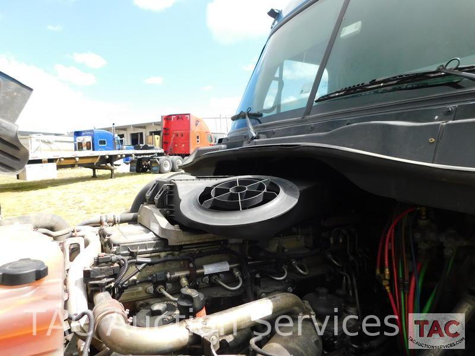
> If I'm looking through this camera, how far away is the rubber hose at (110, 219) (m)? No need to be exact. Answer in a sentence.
The estimated depth of the rubber hose at (110, 219) from the camera is 1.8m.
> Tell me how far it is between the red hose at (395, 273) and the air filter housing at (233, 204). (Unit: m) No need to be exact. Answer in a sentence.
The distance of the red hose at (395, 273) from the air filter housing at (233, 204) is about 0.7m.
